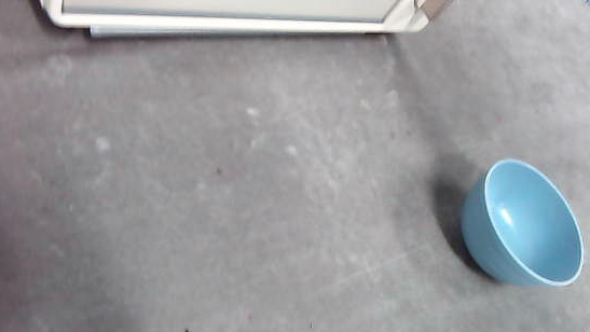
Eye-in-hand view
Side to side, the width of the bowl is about five inches.
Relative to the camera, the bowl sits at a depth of twenty inches.
